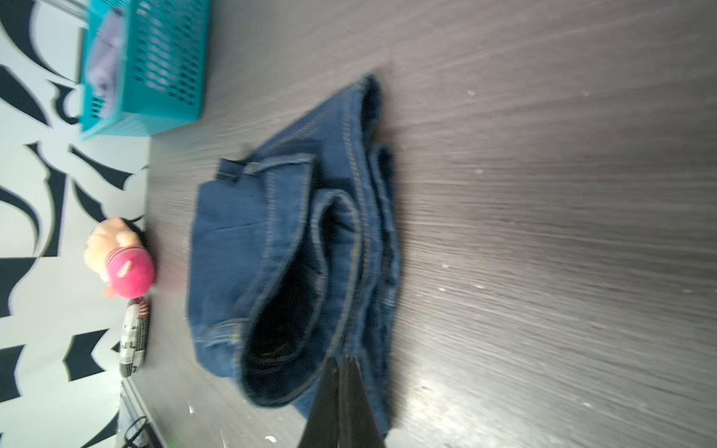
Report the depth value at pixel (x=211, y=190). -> 26.9 cm.
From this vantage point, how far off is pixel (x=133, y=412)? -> 55.8 cm.
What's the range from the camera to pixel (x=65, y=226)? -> 53.5 cm.
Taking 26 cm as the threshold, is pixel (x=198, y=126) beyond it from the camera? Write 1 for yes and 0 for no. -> 1
